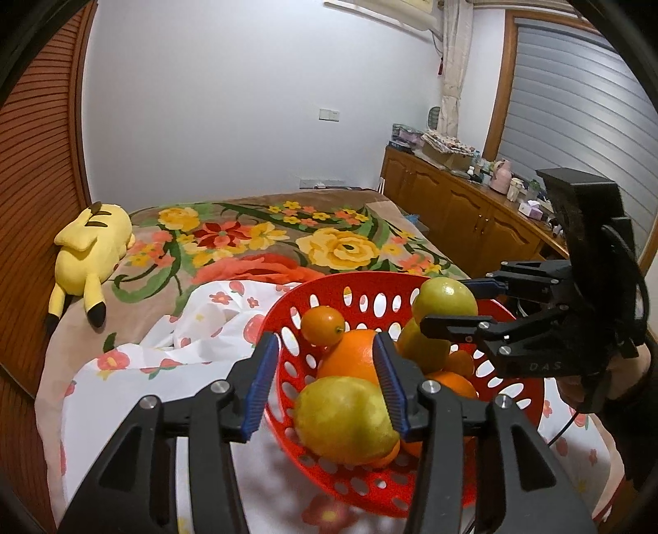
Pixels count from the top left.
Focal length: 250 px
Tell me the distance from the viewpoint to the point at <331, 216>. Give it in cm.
117.4 cm
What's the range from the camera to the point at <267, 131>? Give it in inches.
63.7 in
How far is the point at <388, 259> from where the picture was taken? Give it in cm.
95.3 cm
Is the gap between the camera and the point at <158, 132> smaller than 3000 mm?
Yes
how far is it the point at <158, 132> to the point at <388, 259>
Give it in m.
1.724 m
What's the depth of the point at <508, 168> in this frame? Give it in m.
1.254 m
